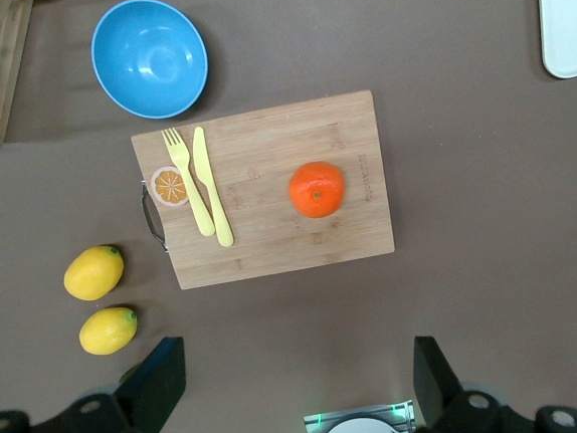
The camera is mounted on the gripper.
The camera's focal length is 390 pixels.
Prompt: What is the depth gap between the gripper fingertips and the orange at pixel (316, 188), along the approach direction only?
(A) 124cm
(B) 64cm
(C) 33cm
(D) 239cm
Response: C

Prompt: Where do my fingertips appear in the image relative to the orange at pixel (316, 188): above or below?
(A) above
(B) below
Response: B

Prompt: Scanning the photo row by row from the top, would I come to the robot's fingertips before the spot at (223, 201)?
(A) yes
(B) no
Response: B

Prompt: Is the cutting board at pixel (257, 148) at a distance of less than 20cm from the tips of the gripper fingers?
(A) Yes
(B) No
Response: B

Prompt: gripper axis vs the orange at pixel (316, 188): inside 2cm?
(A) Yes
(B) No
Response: B

